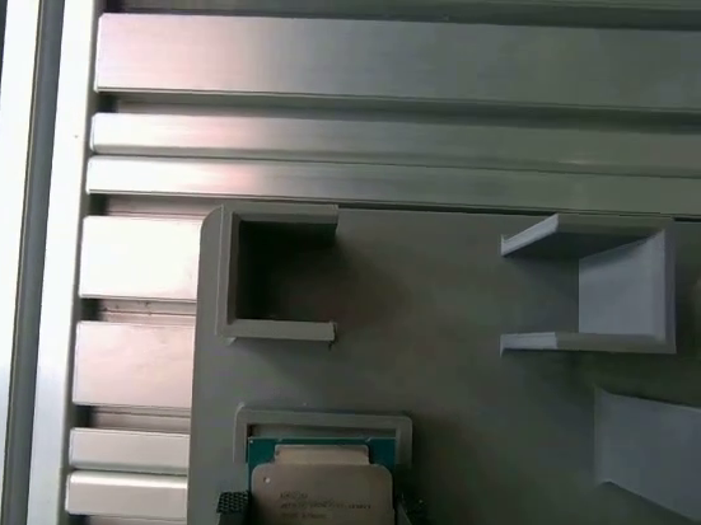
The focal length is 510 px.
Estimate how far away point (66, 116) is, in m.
0.193
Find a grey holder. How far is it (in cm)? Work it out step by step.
Position in the image: (620, 254)
Edge pixels: (588, 215), (588, 350)
Span in the image = 350 − 215 = 135 px
Physical span ≈ 3.8 cm
Depth = focal length × physical span ÷ span in the image = 510 × 3.8 ÷ 135 = 14.4 cm
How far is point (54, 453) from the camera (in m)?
0.186
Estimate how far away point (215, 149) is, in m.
0.191
